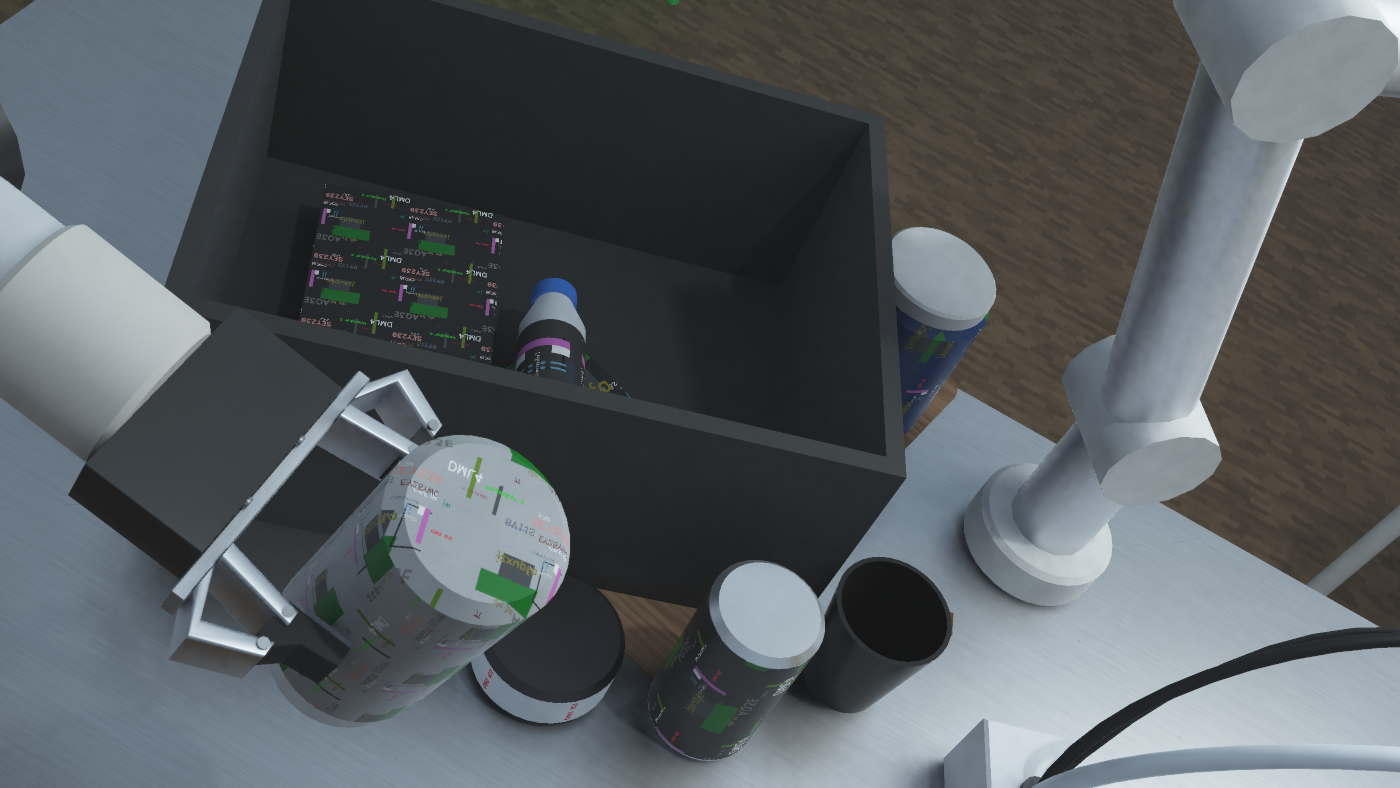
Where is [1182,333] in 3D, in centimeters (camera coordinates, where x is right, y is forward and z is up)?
(26.5, 86.4, 3.3)

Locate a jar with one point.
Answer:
(428, 576)

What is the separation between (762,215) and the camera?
111.1 cm

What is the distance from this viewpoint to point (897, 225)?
252.8cm

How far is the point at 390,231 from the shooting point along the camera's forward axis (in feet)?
3.36

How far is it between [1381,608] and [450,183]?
1.79m

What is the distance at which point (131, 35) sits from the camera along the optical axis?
111.8cm

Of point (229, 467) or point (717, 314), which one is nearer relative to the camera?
point (229, 467)

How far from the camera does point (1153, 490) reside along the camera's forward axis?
3.192 feet

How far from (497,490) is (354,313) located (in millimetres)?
446

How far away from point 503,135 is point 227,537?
0.54 m

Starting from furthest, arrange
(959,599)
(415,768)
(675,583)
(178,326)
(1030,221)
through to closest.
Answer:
(1030,221)
(959,599)
(675,583)
(415,768)
(178,326)

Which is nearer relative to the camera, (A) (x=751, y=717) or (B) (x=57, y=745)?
(B) (x=57, y=745)

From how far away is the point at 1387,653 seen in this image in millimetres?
1141

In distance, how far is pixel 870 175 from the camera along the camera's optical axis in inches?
39.90

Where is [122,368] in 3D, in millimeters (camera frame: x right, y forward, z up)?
(-203, 553, 9)

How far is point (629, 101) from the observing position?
103.5cm

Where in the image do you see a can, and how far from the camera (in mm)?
(556, 657), 881 mm

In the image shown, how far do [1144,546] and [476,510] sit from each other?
2.308ft
